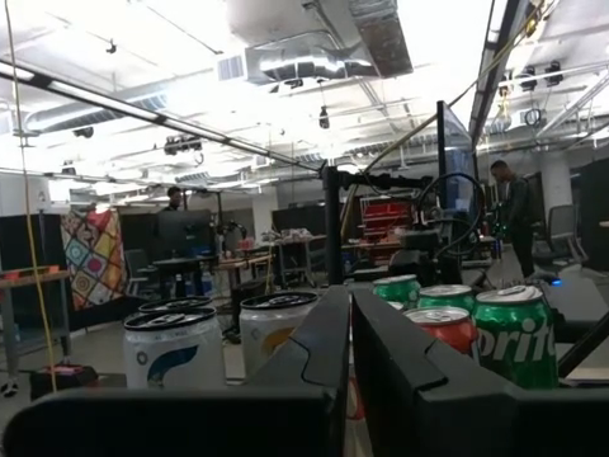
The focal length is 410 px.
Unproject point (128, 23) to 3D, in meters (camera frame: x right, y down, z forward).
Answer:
(-1.521, -1.776, 3.579)

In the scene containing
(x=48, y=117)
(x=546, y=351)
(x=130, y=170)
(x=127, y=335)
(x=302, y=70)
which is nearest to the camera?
(x=127, y=335)

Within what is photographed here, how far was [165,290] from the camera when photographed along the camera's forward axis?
14.709 feet

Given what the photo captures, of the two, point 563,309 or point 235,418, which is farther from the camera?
point 563,309

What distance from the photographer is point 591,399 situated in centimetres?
3.4

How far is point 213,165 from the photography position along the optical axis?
5577mm

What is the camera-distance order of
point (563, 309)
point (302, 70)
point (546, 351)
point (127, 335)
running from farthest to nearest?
point (302, 70)
point (563, 309)
point (546, 351)
point (127, 335)

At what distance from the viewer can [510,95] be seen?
5202 millimetres

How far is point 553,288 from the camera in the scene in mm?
1276

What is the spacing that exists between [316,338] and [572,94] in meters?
6.33

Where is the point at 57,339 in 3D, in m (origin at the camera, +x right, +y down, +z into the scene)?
(-2.449, 1.103, 4.083)

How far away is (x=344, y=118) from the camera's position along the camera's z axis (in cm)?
544.0

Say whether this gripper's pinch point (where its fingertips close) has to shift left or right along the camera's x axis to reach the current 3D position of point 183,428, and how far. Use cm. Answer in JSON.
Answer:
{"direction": "left", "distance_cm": 2.2}

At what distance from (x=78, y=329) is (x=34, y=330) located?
1163 mm

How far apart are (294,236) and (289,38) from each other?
8.033ft

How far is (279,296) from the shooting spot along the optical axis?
0.932 feet

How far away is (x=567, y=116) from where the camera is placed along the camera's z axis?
5.02m

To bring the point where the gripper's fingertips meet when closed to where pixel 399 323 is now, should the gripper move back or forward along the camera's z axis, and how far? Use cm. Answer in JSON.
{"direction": "back", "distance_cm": 2.8}

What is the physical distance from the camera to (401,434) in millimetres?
65

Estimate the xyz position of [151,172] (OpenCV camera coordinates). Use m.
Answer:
(-2.040, -0.754, 5.527)

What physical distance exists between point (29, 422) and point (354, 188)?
137.3 cm

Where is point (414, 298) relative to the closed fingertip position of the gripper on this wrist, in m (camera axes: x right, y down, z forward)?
(0.116, 0.062, 0.368)

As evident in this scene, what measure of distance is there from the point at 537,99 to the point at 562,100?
325 mm

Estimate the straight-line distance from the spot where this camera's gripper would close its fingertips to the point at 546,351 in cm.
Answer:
30.6

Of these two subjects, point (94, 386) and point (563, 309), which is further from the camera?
point (94, 386)

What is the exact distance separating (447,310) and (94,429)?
0.34m

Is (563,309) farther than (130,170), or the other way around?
(130,170)
